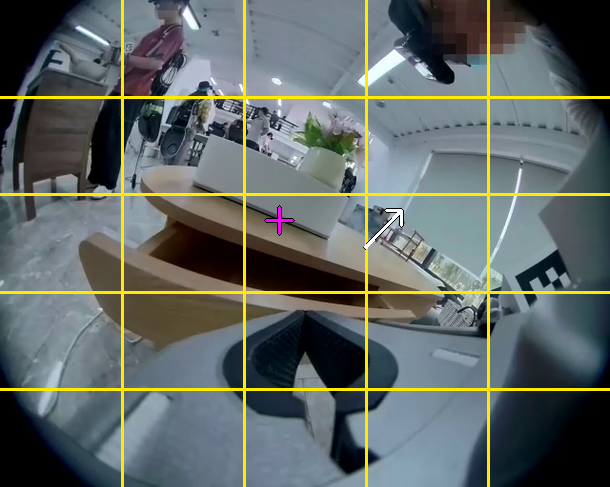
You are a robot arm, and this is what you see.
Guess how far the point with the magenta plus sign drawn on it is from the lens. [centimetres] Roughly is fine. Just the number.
23

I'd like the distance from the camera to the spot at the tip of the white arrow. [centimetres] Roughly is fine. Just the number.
249

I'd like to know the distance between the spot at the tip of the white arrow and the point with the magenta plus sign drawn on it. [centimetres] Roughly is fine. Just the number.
305

